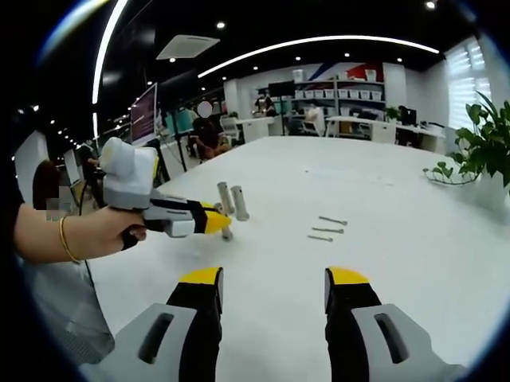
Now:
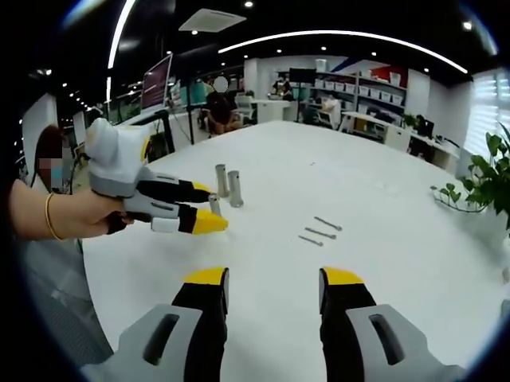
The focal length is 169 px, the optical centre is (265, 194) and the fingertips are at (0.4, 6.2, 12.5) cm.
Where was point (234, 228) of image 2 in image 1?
[244, 238]
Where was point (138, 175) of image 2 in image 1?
[152, 189]
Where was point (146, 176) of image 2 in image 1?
[155, 196]
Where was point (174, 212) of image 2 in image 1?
[189, 215]
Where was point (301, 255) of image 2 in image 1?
[309, 253]
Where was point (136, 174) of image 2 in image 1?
[151, 187]
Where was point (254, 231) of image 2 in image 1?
[263, 239]
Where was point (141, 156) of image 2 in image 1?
[154, 171]
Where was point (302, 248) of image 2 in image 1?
[310, 246]
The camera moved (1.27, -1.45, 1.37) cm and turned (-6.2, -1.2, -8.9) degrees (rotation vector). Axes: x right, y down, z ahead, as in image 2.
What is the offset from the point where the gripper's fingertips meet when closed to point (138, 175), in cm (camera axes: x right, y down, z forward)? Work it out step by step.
In image 1: (152, 189)
Lens distortion: too large to triangulate
Depth by eye ≈ 14.3 cm
Right of the camera ≈ -13.7 cm
Down from the camera ≈ -2.0 cm
Offset = (right, down, depth) - fingertips = (-13.7, -2.0, 14.3) - (0.4, 6.2, 12.5) = (-14.1, -8.2, 1.8) cm
Between the fingers? no
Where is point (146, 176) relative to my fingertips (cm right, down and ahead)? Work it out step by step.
In image 1: (155, 196)
Lens distortion: too large to triangulate
Depth by eye ≈ 18.0 cm
Right of the camera ≈ -15.6 cm
Down from the camera ≈ -2.3 cm
Offset = (right, down, depth) - fingertips = (-15.6, -2.3, 18.0) - (0.4, 6.2, 12.5) = (-16.0, -8.5, 5.5) cm
Between the fingers? no
